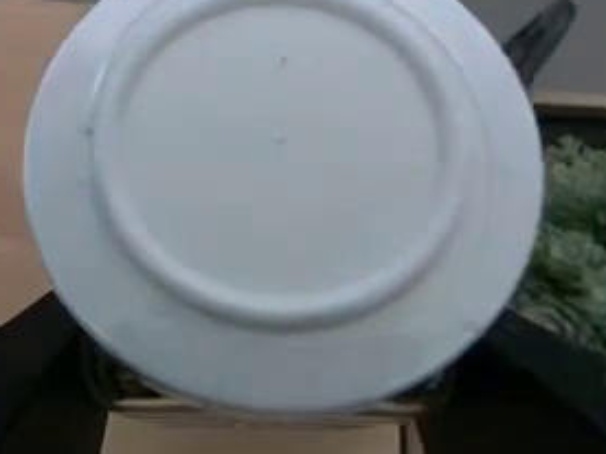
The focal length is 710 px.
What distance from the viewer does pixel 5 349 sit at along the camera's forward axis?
0.239ft

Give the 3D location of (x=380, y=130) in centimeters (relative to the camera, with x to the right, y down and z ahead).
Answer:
(0.6, -0.8, 6.3)

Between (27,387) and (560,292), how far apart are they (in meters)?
0.209

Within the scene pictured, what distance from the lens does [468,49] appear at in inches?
2.69

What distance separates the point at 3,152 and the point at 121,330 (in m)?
0.127

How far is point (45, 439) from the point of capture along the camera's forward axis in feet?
0.224

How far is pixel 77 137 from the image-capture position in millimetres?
61

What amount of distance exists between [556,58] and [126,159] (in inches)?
58.96

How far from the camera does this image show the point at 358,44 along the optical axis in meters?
0.063

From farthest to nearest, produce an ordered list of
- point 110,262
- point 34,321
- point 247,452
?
point 247,452
point 34,321
point 110,262

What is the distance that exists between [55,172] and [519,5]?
1.510 m

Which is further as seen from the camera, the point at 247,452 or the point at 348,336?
the point at 247,452

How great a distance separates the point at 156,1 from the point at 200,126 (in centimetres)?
1.3

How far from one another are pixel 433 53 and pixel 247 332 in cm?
2.9

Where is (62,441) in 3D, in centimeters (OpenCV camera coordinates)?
(-2.6, 2.3, 7.4)

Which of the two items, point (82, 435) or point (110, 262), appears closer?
point (110, 262)

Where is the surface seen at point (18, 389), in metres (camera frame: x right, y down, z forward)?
(-0.027, 0.015, 0.065)

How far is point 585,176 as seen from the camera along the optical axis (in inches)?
10.27

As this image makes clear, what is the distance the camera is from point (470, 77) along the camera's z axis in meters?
0.067

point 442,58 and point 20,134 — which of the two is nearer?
point 442,58

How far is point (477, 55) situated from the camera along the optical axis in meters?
0.069

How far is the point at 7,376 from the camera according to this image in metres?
0.067

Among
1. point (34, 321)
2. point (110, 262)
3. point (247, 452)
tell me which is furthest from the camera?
point (247, 452)
